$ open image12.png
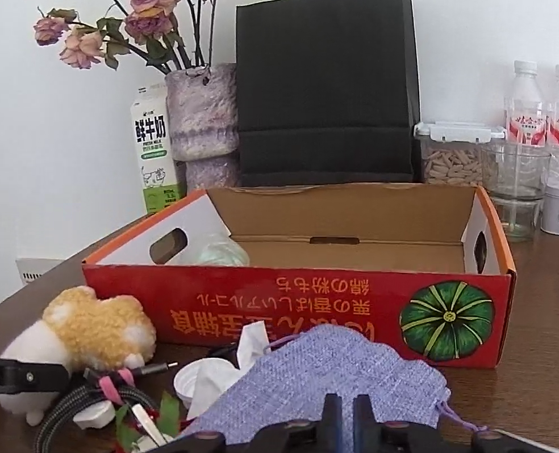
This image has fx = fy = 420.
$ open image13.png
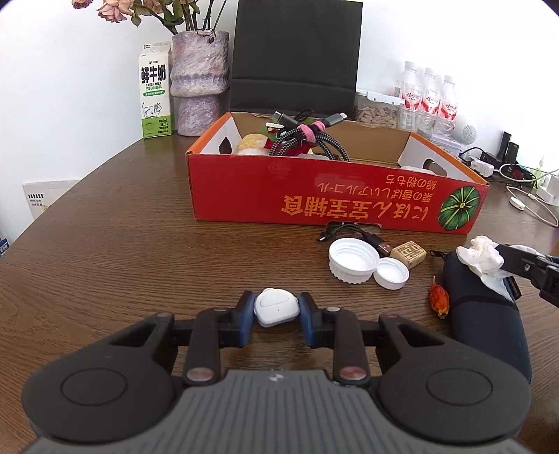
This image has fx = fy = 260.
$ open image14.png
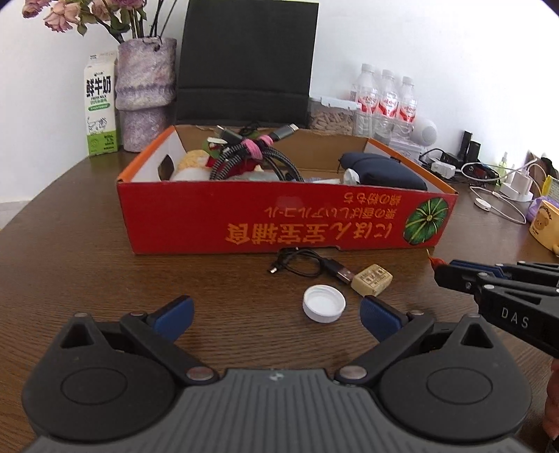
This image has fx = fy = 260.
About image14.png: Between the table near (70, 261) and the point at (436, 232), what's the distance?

382 mm.

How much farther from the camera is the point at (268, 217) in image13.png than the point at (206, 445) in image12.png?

171 mm.

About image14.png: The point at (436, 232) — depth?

256 mm.

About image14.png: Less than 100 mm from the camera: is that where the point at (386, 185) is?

No.

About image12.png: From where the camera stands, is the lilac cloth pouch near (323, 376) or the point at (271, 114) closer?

The lilac cloth pouch near (323, 376).

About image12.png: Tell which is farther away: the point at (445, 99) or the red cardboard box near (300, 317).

The point at (445, 99).

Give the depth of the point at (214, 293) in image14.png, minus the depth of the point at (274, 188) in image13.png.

-45 mm.

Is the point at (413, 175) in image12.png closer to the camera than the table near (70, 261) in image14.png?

No.

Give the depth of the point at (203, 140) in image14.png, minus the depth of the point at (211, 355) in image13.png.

306 mm.

